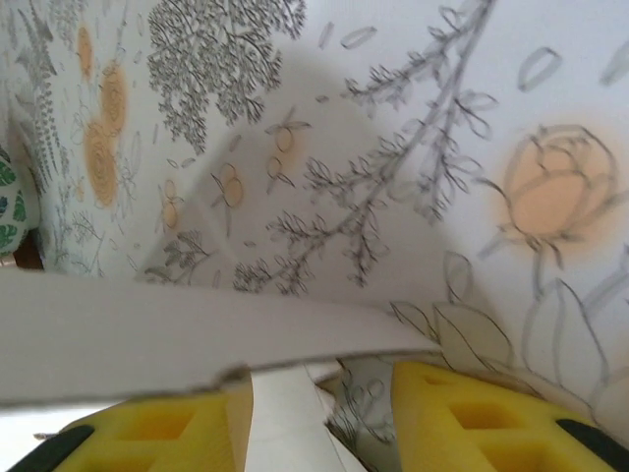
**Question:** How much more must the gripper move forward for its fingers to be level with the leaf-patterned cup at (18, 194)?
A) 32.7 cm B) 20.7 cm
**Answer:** B)

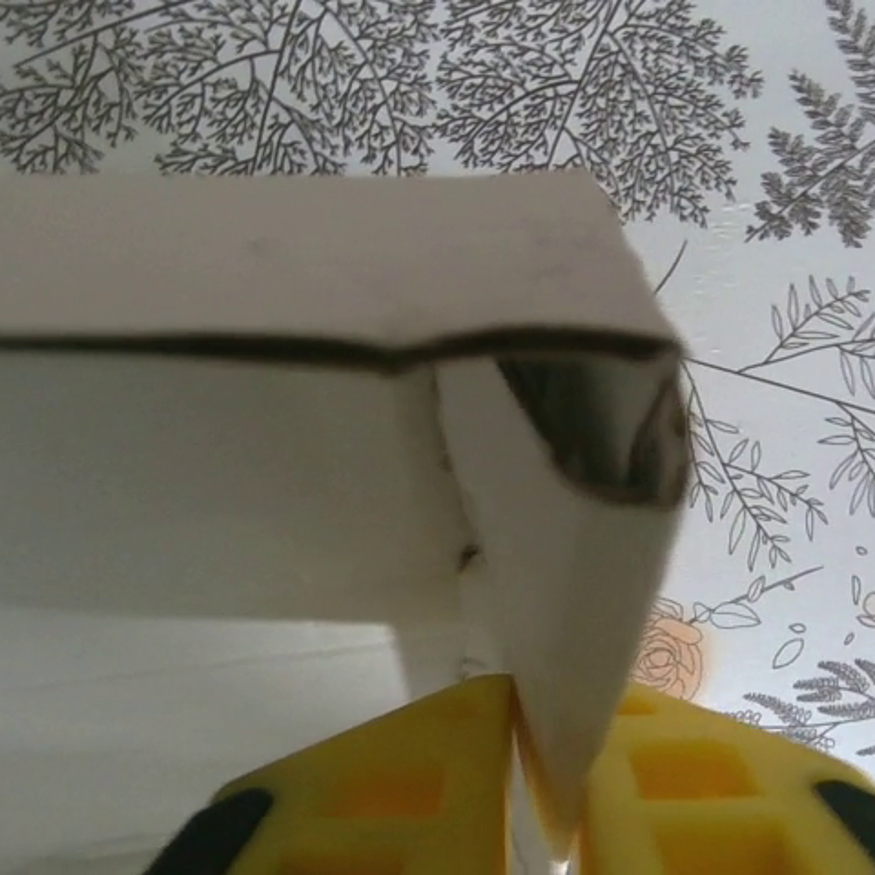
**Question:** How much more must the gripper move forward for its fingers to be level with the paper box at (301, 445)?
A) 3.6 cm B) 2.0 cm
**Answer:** A)

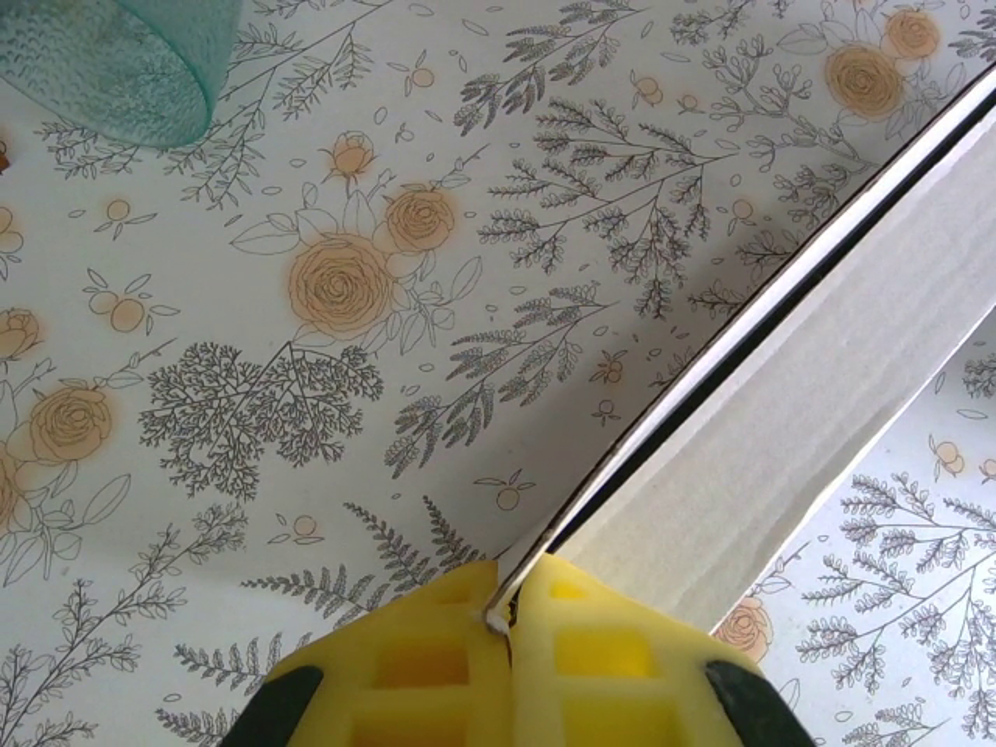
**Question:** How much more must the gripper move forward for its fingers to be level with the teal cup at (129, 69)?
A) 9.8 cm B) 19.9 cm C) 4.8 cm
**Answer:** B)

